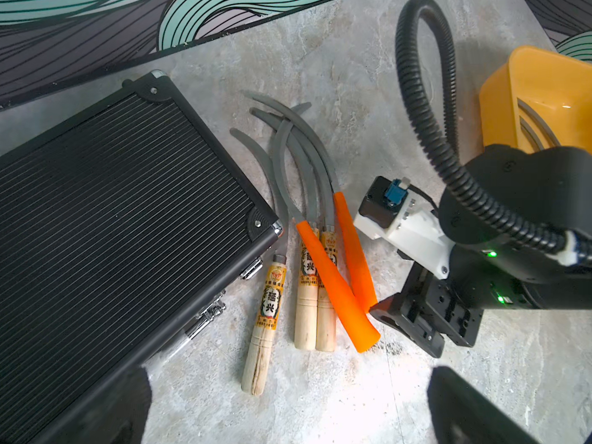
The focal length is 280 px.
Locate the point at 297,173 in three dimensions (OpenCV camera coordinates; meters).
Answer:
(0.001, -0.060, 0.374)

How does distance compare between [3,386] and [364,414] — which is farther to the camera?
[364,414]

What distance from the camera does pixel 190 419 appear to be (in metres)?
0.292

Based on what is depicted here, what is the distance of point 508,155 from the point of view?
16.3cm

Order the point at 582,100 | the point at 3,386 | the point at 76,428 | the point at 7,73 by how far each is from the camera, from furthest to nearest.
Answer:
the point at 582,100 → the point at 7,73 → the point at 3,386 → the point at 76,428

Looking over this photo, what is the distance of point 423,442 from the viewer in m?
0.354

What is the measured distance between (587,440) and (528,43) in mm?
620

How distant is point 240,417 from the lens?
0.998 ft

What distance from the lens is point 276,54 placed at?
397mm

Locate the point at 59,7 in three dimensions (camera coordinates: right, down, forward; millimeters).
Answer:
(-232, -197, 268)

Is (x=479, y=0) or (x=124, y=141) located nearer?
(x=124, y=141)

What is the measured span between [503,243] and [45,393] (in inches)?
12.75

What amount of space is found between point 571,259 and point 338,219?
25.0 cm

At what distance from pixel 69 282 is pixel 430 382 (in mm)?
267

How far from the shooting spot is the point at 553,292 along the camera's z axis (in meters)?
0.187

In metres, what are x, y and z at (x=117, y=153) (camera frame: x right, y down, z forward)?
(-0.166, -0.059, 0.259)

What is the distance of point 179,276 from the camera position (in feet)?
0.835

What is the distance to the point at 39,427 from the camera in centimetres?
21.0

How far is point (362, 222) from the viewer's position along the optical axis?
0.271 meters

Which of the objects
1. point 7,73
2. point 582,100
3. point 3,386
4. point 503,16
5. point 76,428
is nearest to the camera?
point 76,428

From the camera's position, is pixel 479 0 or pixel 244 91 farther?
pixel 479 0

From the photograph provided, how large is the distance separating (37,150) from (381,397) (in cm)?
42.9

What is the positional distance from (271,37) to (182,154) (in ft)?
0.769
